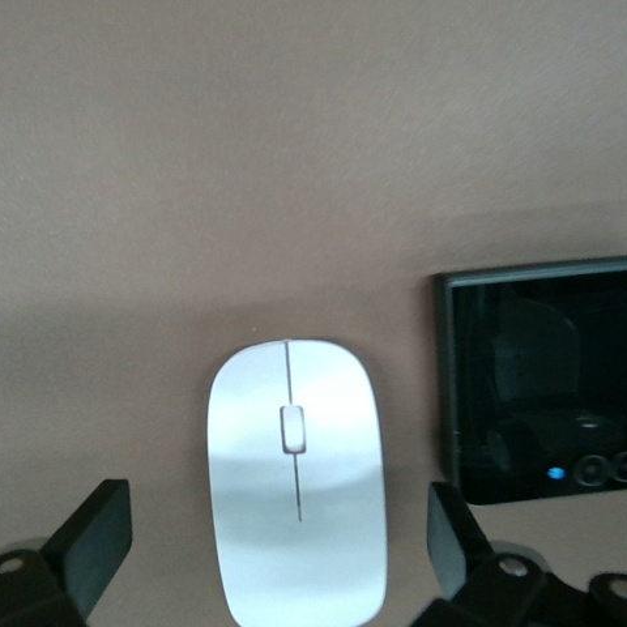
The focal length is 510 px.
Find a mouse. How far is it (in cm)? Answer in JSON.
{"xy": [297, 480], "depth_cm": 16.2}
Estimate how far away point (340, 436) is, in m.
0.16
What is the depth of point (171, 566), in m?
0.19
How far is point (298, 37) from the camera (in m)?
0.17
